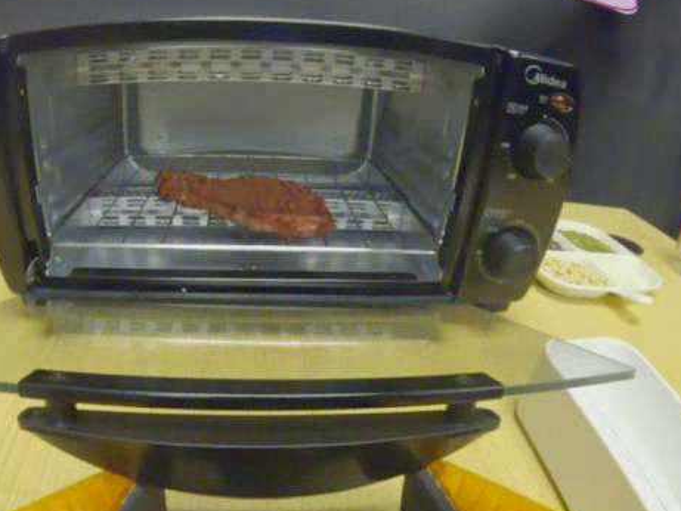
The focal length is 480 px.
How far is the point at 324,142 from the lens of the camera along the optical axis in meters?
0.487

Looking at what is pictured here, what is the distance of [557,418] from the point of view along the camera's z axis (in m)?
0.205

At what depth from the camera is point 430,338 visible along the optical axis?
30.2 centimetres

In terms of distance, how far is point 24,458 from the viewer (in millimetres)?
168

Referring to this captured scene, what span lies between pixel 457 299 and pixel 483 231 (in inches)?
2.24

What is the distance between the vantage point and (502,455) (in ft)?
0.703

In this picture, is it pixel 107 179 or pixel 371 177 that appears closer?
pixel 107 179

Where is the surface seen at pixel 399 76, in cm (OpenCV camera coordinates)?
(3.9, -12.8, 27.5)

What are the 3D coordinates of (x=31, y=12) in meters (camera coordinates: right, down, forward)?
(-0.397, -0.387, 0.452)

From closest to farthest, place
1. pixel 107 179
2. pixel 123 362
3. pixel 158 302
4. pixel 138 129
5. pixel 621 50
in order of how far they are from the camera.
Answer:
pixel 123 362 < pixel 158 302 < pixel 107 179 < pixel 138 129 < pixel 621 50

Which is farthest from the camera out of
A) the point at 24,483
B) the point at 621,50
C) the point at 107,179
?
the point at 621,50

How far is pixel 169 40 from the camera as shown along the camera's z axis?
0.685ft

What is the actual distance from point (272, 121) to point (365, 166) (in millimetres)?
108

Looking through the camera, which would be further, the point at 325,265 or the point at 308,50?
the point at 325,265

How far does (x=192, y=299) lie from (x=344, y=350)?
0.323 ft

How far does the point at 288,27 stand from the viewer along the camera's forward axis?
0.216 meters

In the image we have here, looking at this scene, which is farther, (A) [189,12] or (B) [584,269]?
(A) [189,12]

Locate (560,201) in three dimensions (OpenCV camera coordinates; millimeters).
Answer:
(141, -41, 280)

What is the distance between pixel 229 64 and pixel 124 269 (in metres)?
0.156

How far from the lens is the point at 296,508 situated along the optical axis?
0.576 ft

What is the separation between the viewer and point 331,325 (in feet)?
0.999

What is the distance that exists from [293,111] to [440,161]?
0.224m

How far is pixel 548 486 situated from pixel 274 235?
0.234 meters
